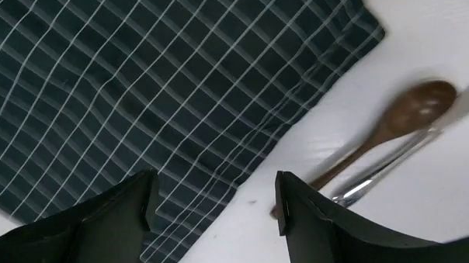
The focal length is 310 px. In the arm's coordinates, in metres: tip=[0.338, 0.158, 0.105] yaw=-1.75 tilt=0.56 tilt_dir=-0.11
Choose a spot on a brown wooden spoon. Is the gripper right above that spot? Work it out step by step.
Brown wooden spoon: at (418, 106)
Spot straight below the gripper: (225, 131)
Error right in the image ~ 0.132 m
Error up in the image ~ 0.021 m
Image right, in the arm's axes = (cos(yaw), sin(yaw)) = (cos(-1.75), sin(-1.75)) = (-0.178, -0.984)
Image up, in the arm's axes = (-sin(yaw), cos(yaw)) = (0.984, -0.178)
Move = error right * image right + error up * image up = 0.132 * (-0.178, -0.984) + 0.021 * (0.984, -0.178) = (-0.003, -0.134) m
Target = tip + move = (0.338, 0.158) + (-0.003, -0.134) = (0.335, 0.024) m
Length of the move = sqrt((-0.003)**2 + (-0.134)**2) = 0.134 m
Lined up (within 0.02 m)? 0.134 >= 0.02, so no
